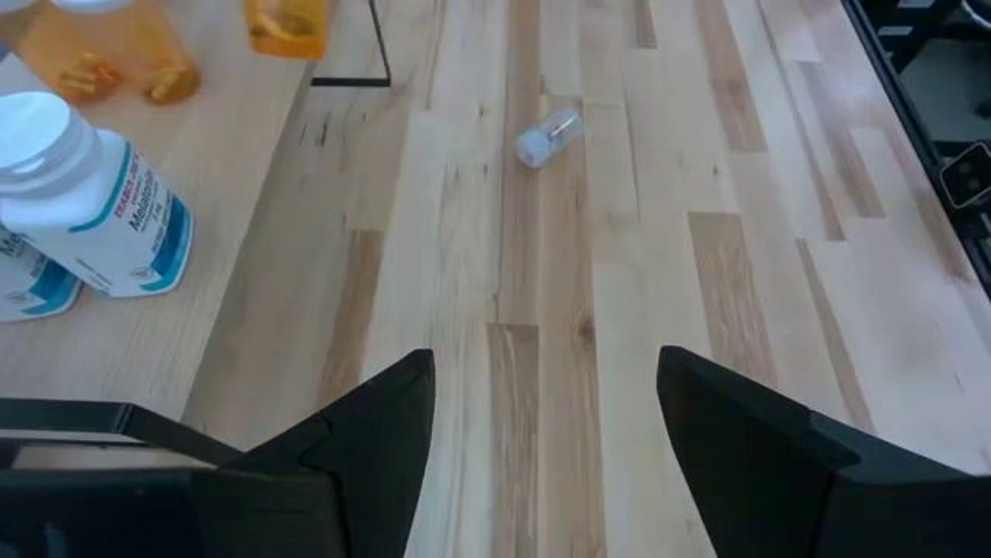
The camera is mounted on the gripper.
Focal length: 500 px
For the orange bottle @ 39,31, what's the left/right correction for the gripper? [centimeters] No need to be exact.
From here, 26 centimeters to the left.
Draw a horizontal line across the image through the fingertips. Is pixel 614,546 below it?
Yes.
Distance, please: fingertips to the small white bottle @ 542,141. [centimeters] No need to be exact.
About 38 centimeters from the small white bottle @ 542,141.
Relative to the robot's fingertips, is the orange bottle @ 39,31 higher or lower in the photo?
In the photo, the orange bottle @ 39,31 appears higher than the robot's fingertips.
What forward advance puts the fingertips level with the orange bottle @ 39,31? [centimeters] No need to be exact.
That'd be 20 centimeters.
